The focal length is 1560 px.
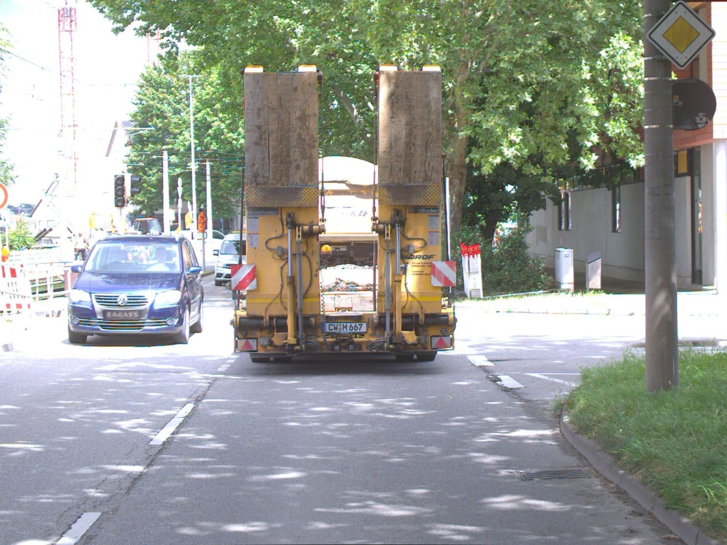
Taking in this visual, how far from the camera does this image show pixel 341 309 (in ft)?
58.6

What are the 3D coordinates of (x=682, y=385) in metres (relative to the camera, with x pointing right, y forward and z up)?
(2.49, 12.19, -0.88)

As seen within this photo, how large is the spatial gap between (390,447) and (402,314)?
5.58 metres

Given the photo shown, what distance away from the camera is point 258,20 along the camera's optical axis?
3861 centimetres

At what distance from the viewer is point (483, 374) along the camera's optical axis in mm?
18052

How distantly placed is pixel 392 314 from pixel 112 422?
487cm

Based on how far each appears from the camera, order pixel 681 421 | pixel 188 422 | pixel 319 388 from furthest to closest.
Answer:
pixel 319 388
pixel 188 422
pixel 681 421

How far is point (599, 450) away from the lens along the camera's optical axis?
1084cm

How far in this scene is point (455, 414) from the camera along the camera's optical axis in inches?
551

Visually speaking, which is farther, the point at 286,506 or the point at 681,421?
the point at 681,421

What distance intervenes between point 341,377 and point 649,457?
857 centimetres

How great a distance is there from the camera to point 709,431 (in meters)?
9.79

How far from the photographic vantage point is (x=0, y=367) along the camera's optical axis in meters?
18.5

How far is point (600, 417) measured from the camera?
1195 centimetres

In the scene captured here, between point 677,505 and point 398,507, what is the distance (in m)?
1.75

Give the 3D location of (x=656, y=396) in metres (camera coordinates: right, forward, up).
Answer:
(2.20, 11.70, -0.92)

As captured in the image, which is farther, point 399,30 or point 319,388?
point 399,30

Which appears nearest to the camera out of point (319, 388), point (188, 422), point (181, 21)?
point (188, 422)

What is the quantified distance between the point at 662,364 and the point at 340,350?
4.80 m

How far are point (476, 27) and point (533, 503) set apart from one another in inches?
1164

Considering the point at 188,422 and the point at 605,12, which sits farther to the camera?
the point at 605,12

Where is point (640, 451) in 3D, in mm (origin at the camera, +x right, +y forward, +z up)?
(1752, 9849, -1124)

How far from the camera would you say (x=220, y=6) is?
4017cm
